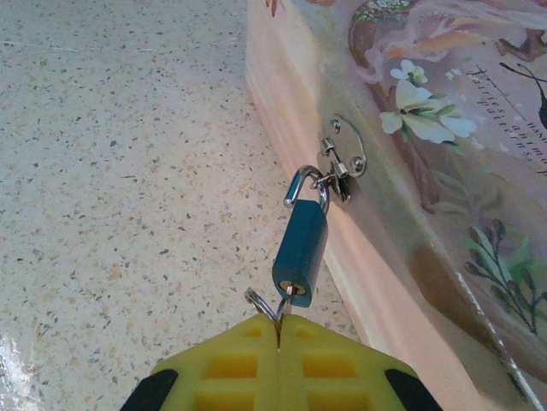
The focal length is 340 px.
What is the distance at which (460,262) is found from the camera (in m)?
0.083

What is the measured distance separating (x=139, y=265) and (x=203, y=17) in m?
0.190

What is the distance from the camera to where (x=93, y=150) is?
185 mm

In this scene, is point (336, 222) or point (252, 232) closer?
point (336, 222)

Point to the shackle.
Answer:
(300, 181)

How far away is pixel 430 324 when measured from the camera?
0.311ft

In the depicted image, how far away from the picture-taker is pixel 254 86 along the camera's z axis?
0.202 m

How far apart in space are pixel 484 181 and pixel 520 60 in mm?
65

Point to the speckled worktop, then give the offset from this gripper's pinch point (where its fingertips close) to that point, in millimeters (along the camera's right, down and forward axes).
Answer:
[111,171], offset (-90, -55, 87)

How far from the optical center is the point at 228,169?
18.9cm

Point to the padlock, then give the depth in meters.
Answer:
(302,247), 0.100 meters

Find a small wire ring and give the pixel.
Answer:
(255, 299)

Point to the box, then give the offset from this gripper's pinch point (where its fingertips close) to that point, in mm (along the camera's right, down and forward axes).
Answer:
[411, 119], offset (41, -63, 11)

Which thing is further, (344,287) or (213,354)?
(344,287)

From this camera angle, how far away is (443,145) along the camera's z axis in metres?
0.101

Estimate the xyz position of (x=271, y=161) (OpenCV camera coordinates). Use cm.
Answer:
(-0.2, -2.8, 19.5)

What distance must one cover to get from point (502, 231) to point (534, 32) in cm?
10.1

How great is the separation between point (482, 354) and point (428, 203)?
0.127 ft

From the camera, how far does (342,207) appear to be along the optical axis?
0.431 ft

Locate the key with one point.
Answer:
(283, 306)

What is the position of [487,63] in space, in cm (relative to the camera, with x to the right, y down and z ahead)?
(7.9, -5.4, 12.2)

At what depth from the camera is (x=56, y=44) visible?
0.218 meters

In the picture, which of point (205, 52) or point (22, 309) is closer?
point (22, 309)
